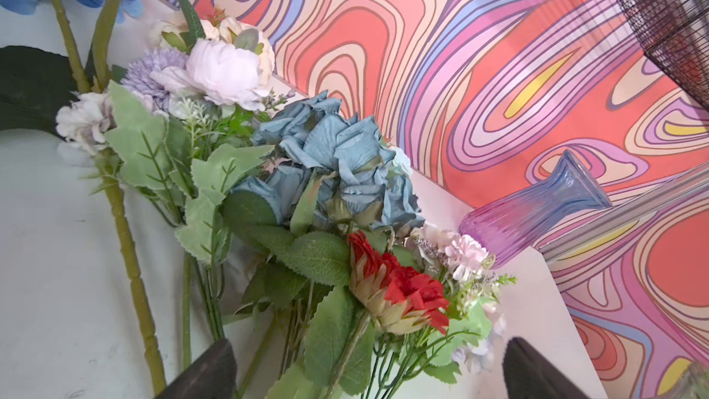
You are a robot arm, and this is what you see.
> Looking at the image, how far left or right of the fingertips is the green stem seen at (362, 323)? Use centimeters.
0.3 left
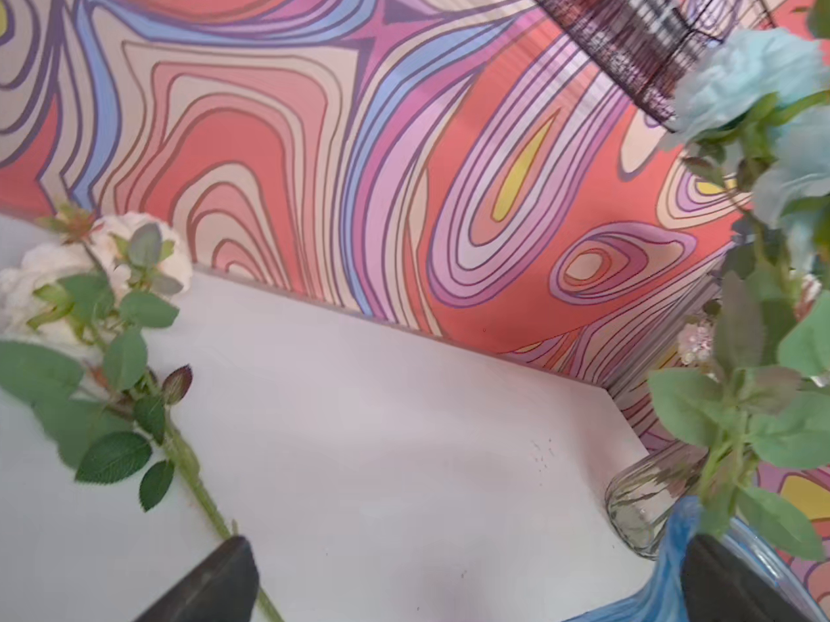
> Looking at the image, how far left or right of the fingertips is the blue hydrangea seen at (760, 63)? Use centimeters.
13.8 right
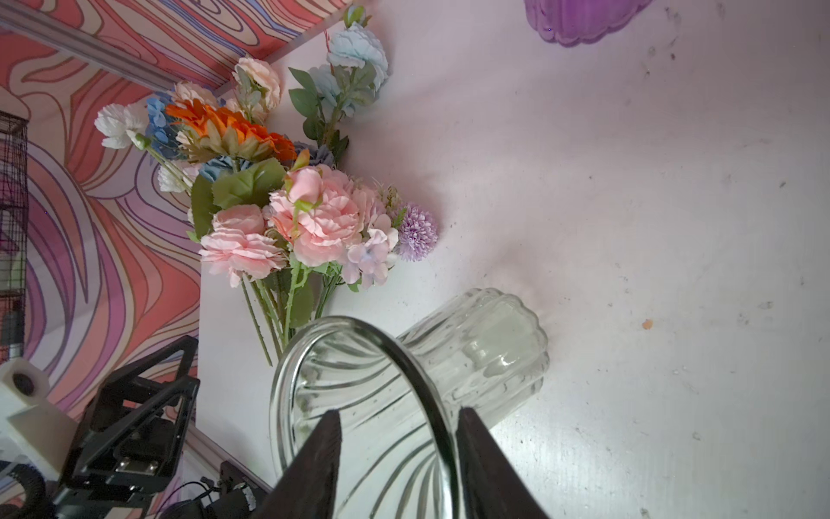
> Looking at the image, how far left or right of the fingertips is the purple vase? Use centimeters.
15.2 right
